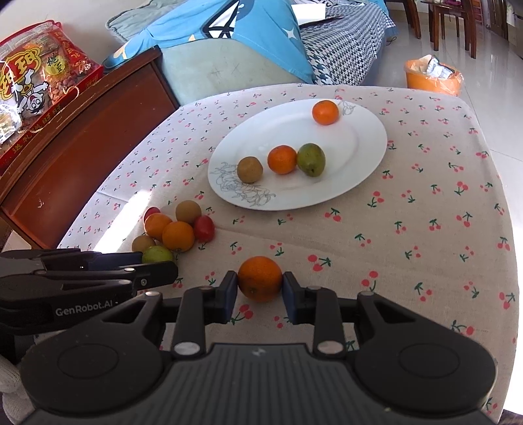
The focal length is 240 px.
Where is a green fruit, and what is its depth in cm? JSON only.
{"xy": [311, 157], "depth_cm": 21.2}
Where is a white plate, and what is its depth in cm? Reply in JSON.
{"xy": [353, 144], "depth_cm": 23.7}
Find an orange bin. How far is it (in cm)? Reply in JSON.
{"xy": [416, 80], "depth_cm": 50.6}
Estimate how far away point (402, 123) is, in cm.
24.2
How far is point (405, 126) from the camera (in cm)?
23.8
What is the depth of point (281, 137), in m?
0.290
